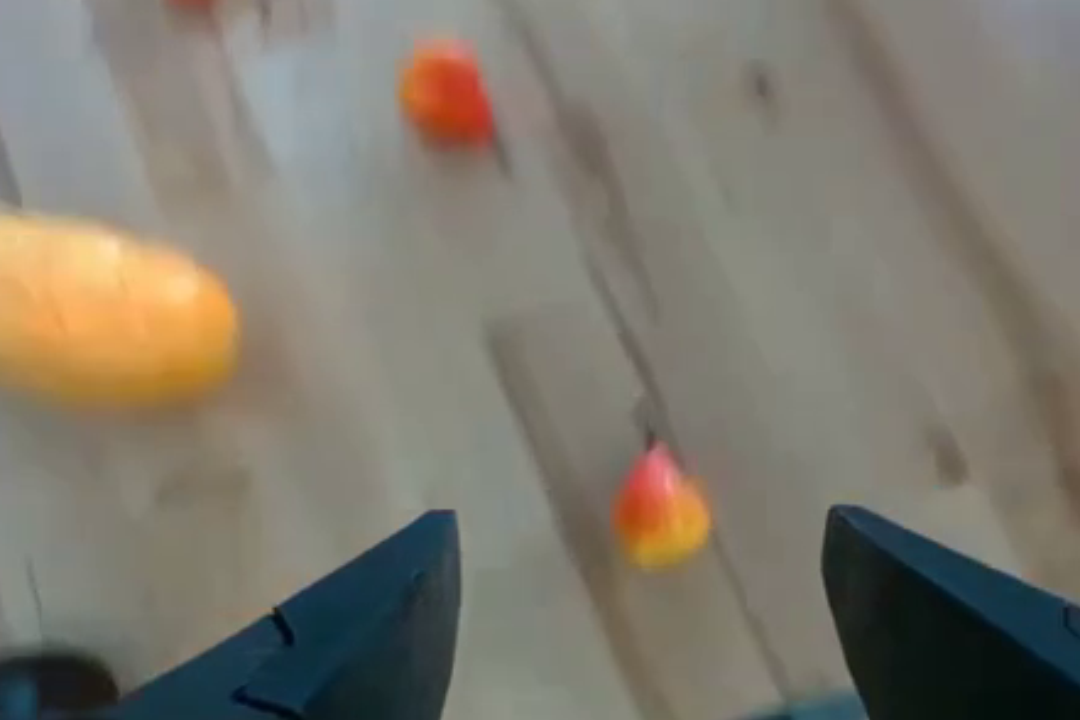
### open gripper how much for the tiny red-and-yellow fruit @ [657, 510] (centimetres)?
Roughly 2.9 centimetres.

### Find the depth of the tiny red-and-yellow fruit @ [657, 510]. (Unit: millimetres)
Roughly 234 millimetres.

